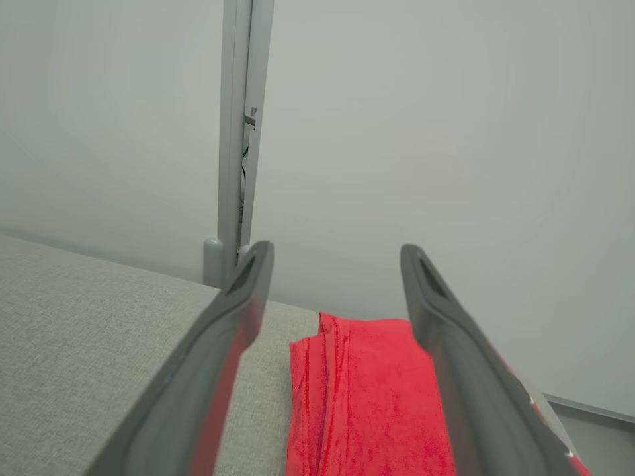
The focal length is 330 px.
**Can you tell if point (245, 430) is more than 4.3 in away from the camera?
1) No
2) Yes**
2

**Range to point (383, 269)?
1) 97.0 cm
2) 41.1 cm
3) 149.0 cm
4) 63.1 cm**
4

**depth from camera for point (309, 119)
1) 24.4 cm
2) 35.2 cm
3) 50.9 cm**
3

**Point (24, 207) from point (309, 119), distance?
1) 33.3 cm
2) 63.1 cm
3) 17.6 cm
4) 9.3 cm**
2

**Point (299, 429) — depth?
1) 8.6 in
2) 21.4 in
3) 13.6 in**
1

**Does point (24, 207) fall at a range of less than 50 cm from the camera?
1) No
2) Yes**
1

